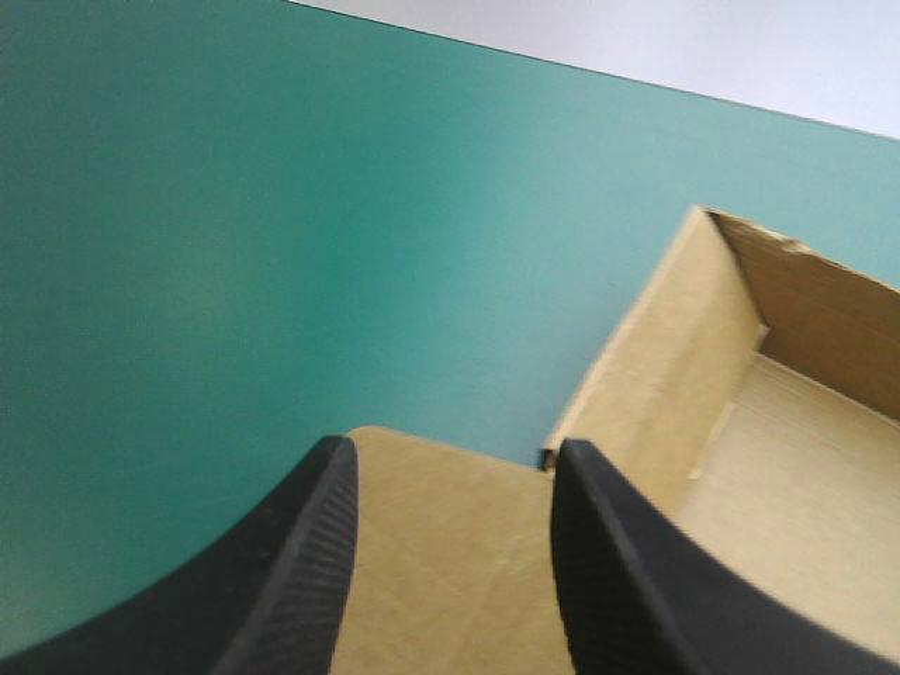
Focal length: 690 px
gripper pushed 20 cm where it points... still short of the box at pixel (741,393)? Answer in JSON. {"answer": true}
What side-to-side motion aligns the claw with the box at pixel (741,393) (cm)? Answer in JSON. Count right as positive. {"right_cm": 18.2}
